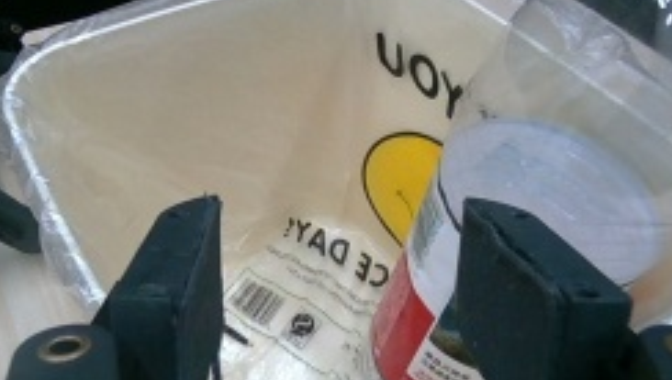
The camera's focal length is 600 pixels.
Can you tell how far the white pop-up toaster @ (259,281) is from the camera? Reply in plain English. I don't see a white pop-up toaster.
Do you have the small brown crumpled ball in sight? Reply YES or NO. NO
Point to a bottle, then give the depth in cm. (588,122), 13.1 cm
